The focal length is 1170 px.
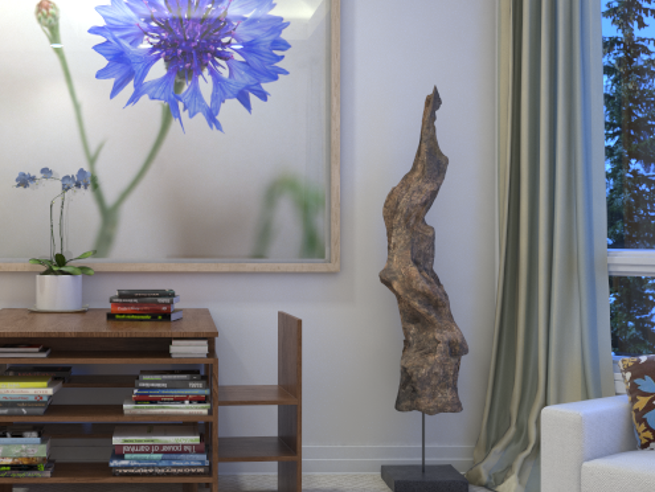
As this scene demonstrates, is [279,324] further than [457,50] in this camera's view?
No

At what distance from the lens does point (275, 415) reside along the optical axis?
14.0ft

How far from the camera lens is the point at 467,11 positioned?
4.34m

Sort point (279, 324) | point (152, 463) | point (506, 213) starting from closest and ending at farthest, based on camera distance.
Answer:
1. point (152, 463)
2. point (279, 324)
3. point (506, 213)

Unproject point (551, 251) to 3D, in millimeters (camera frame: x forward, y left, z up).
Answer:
(4176, -769, -19)

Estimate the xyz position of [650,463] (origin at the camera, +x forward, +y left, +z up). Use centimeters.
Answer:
(284, -74, -50)

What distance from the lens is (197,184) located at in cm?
421

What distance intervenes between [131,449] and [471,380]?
1.50 metres

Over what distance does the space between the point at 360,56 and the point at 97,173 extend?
1050 mm

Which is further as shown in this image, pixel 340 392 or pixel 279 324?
pixel 340 392

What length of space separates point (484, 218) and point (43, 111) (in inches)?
65.1

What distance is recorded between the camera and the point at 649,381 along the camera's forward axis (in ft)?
10.1

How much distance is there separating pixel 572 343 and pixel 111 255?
164cm

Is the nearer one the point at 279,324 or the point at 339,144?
the point at 279,324

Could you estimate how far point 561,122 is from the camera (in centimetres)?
412

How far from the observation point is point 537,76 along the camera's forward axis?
4214 millimetres

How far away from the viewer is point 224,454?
3.67 m

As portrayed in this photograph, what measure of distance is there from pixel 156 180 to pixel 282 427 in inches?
39.3

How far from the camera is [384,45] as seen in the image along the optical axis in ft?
14.1

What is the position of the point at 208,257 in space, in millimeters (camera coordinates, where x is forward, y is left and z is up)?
(4224, 431, -41)

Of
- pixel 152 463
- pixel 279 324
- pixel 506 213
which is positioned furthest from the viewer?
pixel 506 213

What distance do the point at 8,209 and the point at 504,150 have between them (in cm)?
180

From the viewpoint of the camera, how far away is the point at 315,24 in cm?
426
